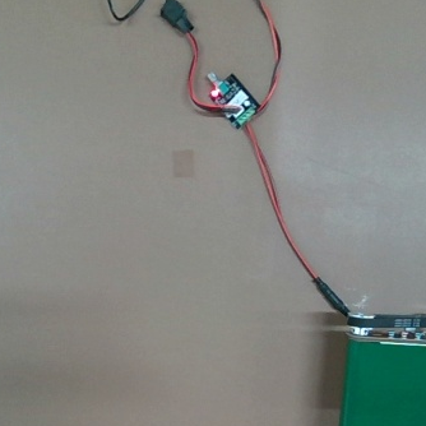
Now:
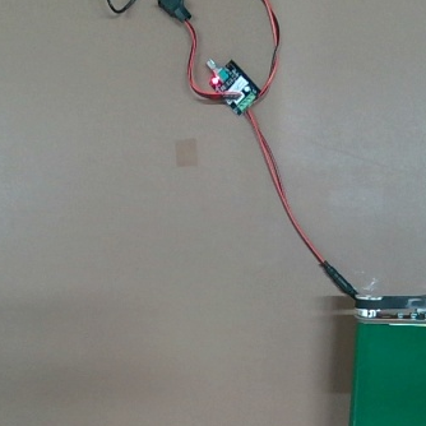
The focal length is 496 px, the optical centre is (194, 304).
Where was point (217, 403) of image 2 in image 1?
[205, 416]
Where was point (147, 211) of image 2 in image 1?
[141, 220]
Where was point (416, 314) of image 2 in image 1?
[406, 333]
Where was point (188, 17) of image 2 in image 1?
[190, 28]
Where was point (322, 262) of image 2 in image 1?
[314, 278]
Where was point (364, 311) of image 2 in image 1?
[356, 329]
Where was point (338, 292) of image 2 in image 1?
[330, 309]
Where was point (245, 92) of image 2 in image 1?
[245, 106]
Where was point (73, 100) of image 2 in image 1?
[70, 105]
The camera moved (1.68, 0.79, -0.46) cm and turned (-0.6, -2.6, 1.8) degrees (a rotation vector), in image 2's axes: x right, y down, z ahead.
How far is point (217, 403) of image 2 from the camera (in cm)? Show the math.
Match in image 1: (205, 416)
Lens distortion: small
Corrected for the turn = (205, 416) rotated by (0.6, 2.6, -1.8) degrees = (231, 410)
Shift in x = 231 − 217 = 14 px
Pixels from centre = 231 − 194 = 37 px
Depth = (focal length × move right − pixels from centre × move ahead) ÷ shift = (496 × 1.68 − 37 × (-0.46)) ÷ 14 = (833.28 − (-17.02)) ÷ 14 = 850.3 ÷ 14 = 60.7 cm
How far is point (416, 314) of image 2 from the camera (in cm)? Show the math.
Match in image 1: (406, 333)
Lens distortion: small
Corrected for the turn = (406, 333) rotated by (0.6, 2.6, -1.8) degrees = (434, 321)
Shift in x = 434 − 416 = 18 px
Pixels from centre = 434 − 194 = 240 px
Depth = (focal length × move right − pixels from centre × move ahead) ÷ shift = (496 × 1.68 − 240 × (-0.46)) ÷ 18 = (833.28 − (-110.4)) ÷ 18 = 943.68 ÷ 18 = 52.4 cm
